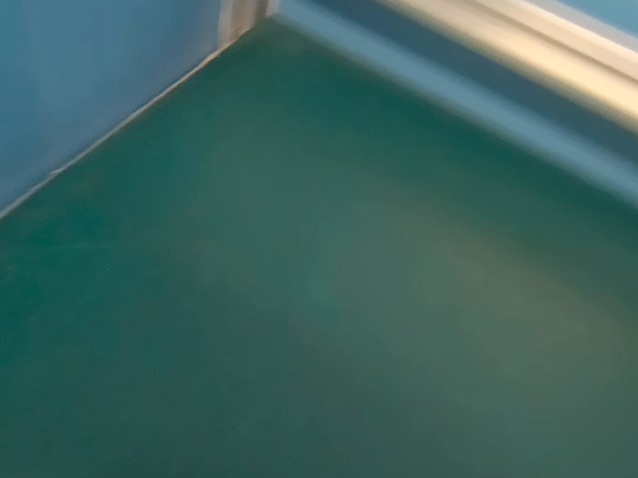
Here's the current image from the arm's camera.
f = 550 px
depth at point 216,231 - 0.326m
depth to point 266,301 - 0.303m
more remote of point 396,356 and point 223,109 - point 223,109
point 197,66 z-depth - 0.482m
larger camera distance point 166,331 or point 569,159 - point 569,159
